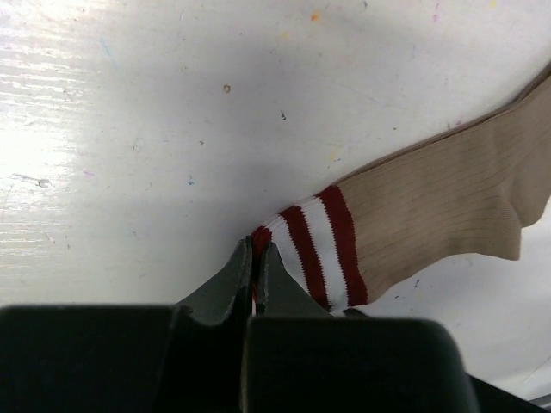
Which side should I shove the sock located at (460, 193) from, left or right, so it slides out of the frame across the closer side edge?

left

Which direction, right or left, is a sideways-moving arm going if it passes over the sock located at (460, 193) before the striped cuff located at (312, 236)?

left

